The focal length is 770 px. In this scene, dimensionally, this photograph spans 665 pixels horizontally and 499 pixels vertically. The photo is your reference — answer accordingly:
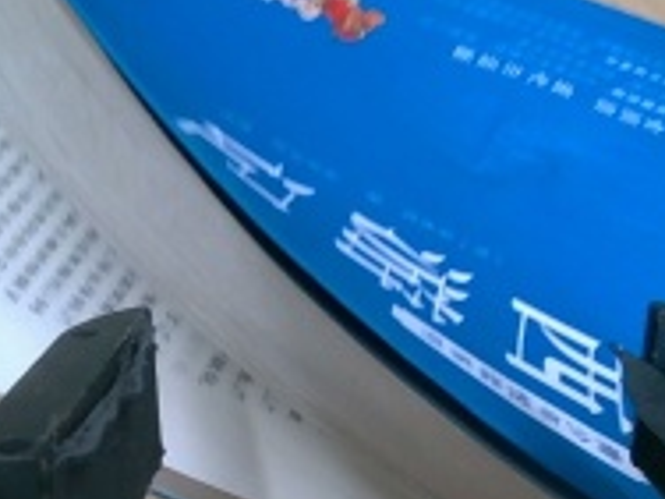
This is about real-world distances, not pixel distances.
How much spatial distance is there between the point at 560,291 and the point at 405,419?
0.06 meters

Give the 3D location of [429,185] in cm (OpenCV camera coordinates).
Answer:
(2.1, -1.3, 16.7)

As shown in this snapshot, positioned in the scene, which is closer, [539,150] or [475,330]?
[475,330]

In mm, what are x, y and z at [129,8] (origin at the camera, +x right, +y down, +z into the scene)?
(-49, -58, 189)

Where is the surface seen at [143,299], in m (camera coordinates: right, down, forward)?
(-0.043, 0.011, 0.174)

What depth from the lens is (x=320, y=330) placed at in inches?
3.77

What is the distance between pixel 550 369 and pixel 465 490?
31 millimetres

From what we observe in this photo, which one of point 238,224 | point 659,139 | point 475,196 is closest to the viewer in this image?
point 238,224

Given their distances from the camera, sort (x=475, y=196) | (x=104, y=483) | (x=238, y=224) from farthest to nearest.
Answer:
(x=475, y=196)
(x=238, y=224)
(x=104, y=483)

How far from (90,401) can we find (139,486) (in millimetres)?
14

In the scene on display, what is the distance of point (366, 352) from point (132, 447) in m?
0.03

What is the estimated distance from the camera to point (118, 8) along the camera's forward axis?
0.19 metres

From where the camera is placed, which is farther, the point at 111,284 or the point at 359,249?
the point at 111,284

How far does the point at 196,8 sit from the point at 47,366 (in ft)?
0.43

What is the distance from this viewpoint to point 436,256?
153 mm

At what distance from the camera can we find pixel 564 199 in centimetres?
17.1

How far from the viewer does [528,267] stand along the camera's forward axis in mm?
155

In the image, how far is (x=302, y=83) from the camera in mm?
181

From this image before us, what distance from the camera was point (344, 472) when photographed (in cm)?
15.6

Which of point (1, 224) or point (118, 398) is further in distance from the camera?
point (1, 224)

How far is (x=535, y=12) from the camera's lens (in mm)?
214

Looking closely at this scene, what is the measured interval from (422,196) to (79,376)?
0.10m

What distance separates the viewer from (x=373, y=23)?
200 mm
